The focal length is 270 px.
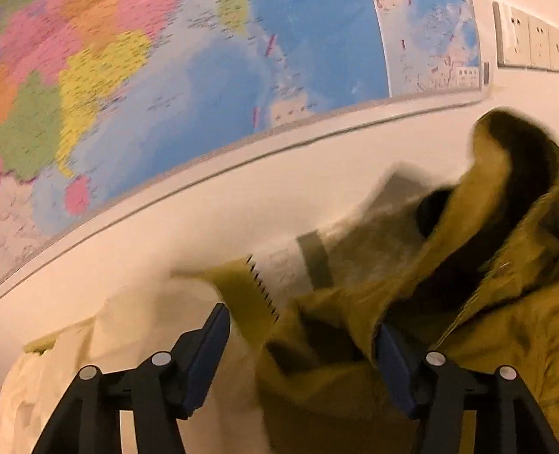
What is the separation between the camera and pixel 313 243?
0.260 meters

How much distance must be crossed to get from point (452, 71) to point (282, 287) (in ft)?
0.953

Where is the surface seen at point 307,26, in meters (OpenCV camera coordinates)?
(0.018, -0.152, 0.158)

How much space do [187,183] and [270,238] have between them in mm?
92

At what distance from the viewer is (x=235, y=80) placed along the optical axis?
17.0cm

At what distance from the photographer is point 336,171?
234 millimetres

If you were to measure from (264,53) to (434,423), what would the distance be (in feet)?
0.713

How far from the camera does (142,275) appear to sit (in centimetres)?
22.5

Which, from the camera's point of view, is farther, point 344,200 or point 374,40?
point 344,200

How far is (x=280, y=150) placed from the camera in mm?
213

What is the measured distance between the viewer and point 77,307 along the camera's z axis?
218 mm

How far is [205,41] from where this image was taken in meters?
0.149

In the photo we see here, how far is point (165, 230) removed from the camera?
21.3 centimetres

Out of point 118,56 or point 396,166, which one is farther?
point 396,166

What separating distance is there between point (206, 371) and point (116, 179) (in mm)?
168

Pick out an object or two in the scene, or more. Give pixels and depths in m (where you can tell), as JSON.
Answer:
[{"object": "coloured wall map", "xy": [165, 71], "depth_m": 0.152}, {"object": "olive-yellow jacket", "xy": [525, 322]}]

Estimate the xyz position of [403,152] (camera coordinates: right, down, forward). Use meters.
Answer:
(0.125, -0.077, 0.241)

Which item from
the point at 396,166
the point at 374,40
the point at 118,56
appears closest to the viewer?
the point at 118,56
